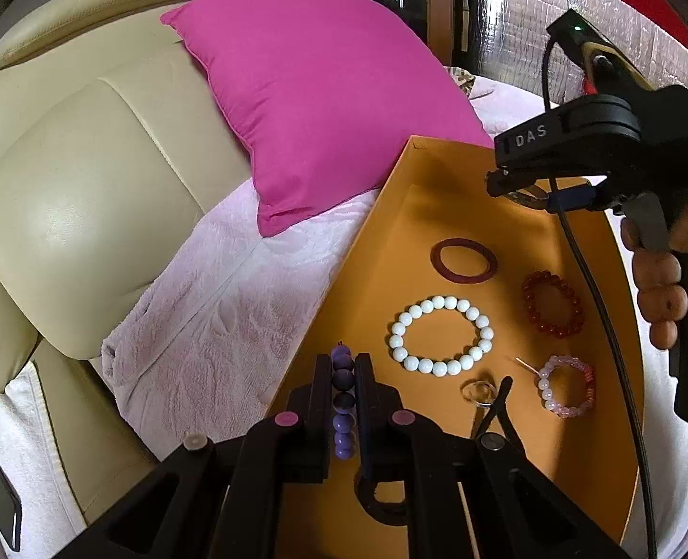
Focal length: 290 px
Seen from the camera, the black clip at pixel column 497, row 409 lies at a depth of 6 in.
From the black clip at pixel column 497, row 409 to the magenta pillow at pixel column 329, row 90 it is 12 in.
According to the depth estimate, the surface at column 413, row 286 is 8 in from the camera.
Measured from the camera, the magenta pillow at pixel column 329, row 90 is 9 in away.
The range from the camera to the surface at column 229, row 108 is 10 in.
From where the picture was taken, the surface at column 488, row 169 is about 10 in away.
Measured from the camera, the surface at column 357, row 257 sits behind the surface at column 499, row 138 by 2 in.
